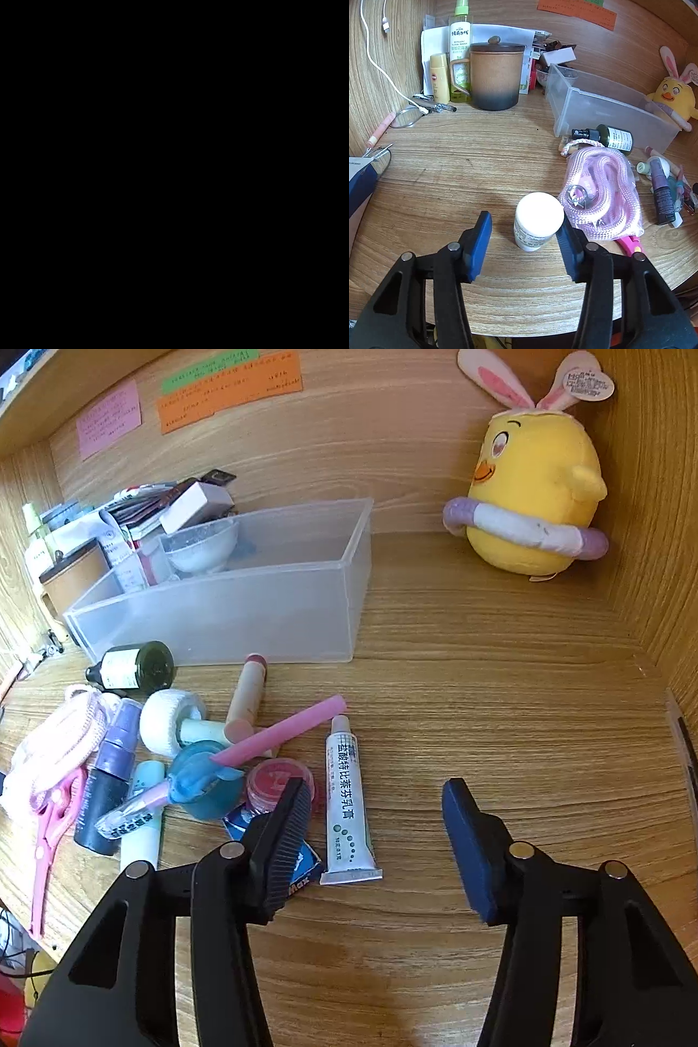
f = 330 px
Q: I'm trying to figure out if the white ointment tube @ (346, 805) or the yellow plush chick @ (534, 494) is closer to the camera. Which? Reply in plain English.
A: When the white ointment tube @ (346, 805) and the yellow plush chick @ (534, 494) are compared by distance to the camera, the closer is the white ointment tube.
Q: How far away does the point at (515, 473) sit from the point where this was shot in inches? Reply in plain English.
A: The point at (515, 473) appears at a camera distance of 7.8 inches.
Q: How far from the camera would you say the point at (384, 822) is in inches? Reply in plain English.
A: The distance between the lens and the point at (384, 822) is 5.5 inches.
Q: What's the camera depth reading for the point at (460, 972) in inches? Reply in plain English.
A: The point at (460, 972) has a depth from the camera of 3.5 inches.
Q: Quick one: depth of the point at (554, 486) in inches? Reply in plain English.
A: The camera is separated from the point at (554, 486) by 7.2 inches.
